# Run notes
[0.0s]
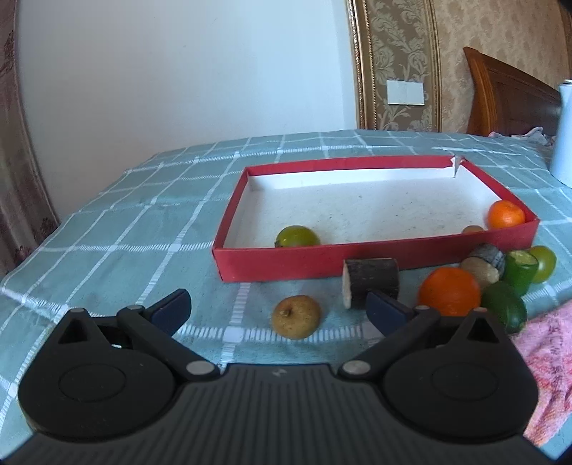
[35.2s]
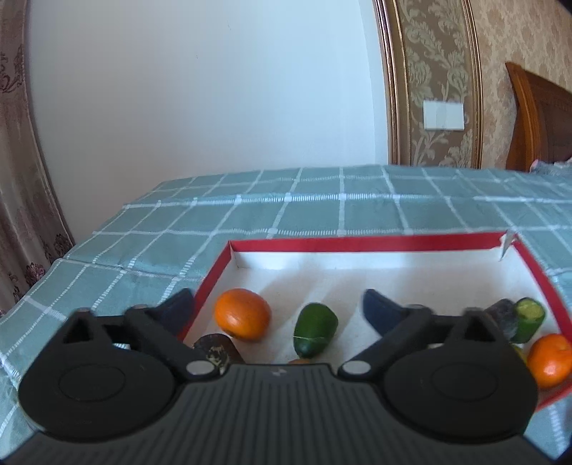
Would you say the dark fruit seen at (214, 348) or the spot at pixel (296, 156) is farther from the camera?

the spot at pixel (296, 156)

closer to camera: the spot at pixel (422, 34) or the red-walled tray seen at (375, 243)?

the red-walled tray seen at (375, 243)

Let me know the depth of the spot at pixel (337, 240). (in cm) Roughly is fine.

26 centimeters

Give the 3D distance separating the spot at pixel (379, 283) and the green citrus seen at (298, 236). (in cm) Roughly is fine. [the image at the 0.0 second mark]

7 centimeters

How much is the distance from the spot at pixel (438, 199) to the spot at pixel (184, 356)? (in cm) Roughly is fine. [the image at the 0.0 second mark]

33 centimeters

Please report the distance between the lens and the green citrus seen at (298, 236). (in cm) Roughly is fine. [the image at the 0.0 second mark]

20 centimeters

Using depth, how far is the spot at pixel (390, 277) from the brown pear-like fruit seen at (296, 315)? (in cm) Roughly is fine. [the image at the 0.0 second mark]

6 centimeters

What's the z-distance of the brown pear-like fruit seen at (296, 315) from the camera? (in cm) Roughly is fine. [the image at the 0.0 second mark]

15 centimeters

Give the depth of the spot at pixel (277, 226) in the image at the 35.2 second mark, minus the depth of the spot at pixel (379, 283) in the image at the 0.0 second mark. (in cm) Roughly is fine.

21 centimeters

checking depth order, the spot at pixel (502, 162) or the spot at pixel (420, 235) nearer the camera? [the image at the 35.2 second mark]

the spot at pixel (420, 235)

